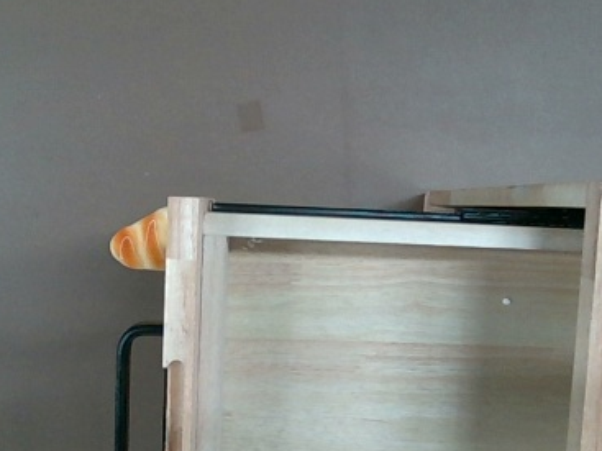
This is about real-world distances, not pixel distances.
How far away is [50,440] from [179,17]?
0.45 m

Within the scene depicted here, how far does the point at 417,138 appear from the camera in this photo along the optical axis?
0.65m

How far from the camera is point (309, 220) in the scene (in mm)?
367

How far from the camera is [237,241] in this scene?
41.4cm

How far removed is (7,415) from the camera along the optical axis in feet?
2.04

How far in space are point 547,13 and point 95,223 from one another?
497 mm

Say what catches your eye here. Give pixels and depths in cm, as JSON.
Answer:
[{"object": "drawer", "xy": [381, 410], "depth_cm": 44.0}]

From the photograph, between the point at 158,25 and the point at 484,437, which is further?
the point at 158,25

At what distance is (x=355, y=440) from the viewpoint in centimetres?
43.9

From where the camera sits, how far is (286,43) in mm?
639

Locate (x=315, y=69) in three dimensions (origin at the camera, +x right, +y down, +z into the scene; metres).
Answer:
(0.013, -0.154, 0.643)

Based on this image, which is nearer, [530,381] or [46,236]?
[530,381]

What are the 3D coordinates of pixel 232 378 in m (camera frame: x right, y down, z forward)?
(-0.047, 0.104, 0.428)

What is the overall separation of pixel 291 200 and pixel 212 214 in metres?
0.29

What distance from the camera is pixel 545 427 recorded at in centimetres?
45.2

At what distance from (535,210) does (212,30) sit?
0.37 m

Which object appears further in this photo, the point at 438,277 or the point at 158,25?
the point at 158,25

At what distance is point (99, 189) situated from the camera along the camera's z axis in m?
0.63
